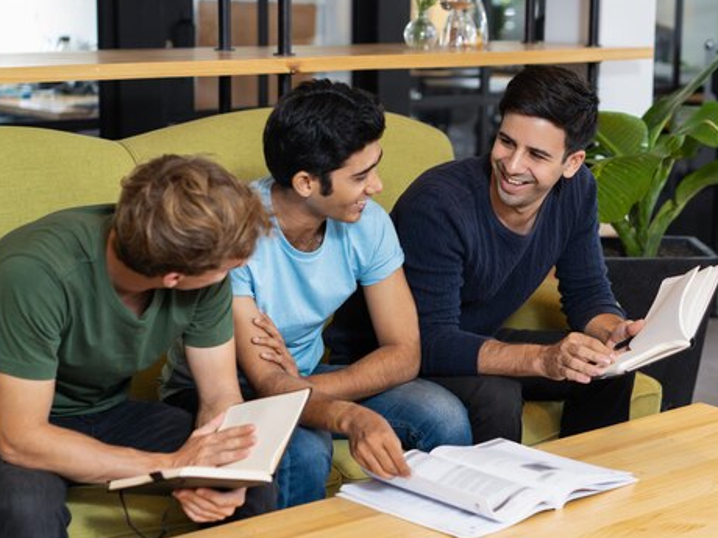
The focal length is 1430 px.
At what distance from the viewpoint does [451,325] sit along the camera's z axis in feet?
9.01

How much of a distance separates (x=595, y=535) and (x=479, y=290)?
3.02 ft

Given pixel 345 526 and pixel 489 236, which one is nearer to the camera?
pixel 345 526

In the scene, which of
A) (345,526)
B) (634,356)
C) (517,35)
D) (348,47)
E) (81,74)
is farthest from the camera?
(517,35)

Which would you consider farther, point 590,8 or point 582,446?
point 590,8

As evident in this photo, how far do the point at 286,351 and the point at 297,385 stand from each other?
103 mm

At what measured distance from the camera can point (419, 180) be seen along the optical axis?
2.83 meters

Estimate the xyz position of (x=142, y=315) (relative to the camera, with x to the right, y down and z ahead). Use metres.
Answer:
(-0.33, 0.07, 2.21)

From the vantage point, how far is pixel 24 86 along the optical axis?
13.0ft

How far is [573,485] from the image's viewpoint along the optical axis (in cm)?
212

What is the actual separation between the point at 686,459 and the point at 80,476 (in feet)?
3.20

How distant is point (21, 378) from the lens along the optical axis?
80.9 inches

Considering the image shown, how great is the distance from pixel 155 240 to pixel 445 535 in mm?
577

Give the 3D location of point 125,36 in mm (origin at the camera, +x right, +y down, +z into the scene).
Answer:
(-641, -639, 3957)

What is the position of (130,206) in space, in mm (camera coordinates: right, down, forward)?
(-327, -89, 2053)

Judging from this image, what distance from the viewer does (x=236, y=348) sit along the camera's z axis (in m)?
2.50

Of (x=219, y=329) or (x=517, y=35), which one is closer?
(x=219, y=329)

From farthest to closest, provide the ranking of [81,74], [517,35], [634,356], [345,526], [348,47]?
[517,35], [348,47], [81,74], [634,356], [345,526]

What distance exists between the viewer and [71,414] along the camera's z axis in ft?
7.63

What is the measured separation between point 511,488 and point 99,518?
635 millimetres

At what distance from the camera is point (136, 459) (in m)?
2.12

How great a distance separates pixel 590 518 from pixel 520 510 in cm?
11

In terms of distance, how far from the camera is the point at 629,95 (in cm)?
433
